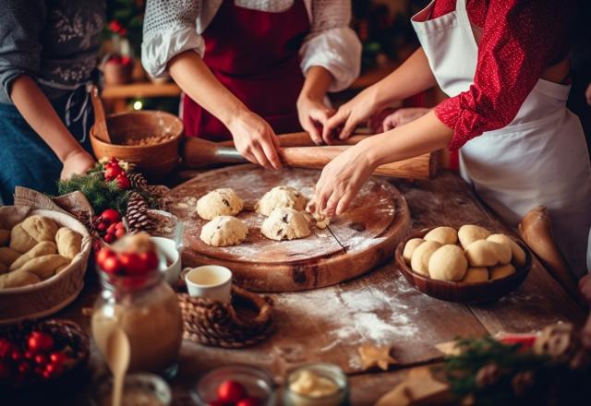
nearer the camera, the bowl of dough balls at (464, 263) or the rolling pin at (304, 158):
bowl of dough balls
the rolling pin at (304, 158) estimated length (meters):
0.5
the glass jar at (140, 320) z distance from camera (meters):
1.1
